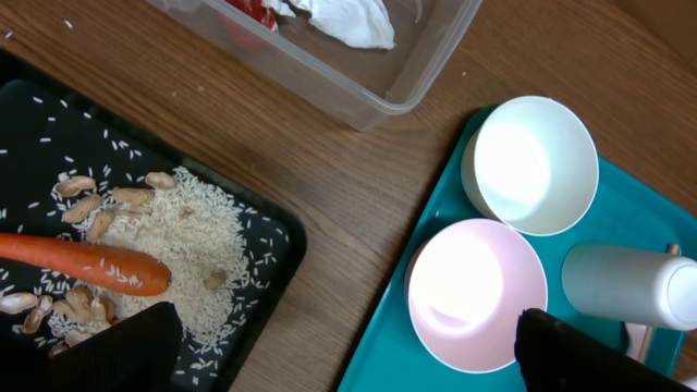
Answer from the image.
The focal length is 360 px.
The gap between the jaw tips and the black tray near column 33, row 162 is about 11.8 inches.
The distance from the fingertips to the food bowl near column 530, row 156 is 12.5 inches.
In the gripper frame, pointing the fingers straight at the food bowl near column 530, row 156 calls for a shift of 7.0 inches right and 1.7 inches down.
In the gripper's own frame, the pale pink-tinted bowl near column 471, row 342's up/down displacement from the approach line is 7.0 inches down.
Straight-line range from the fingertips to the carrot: 9.5 inches.
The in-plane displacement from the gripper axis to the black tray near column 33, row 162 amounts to 9.5 inches left and 0.8 inches down.
